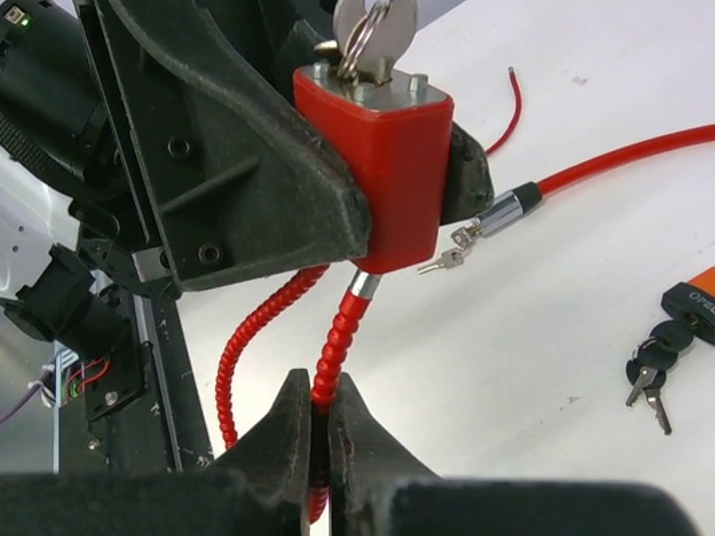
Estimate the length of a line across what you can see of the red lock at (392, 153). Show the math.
True span ≈ 3.1 cm
Opposite edges: (367, 85), (431, 256)
Span in pixels = √((431 - 367)² + (256 - 85)²) = 183 px
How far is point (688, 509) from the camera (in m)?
0.29
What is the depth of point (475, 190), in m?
0.09
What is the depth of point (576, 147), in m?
0.48
